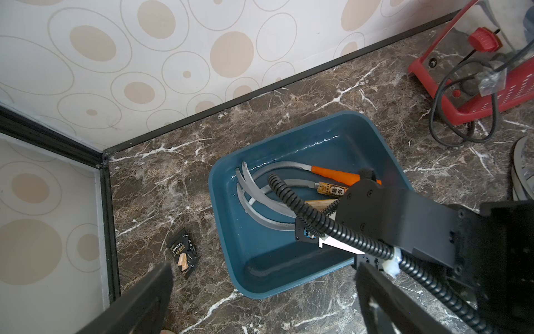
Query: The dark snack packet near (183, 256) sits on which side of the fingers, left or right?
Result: left
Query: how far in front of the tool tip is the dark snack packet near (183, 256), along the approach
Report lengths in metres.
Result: 0.196
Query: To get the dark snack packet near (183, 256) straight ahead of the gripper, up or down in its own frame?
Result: down
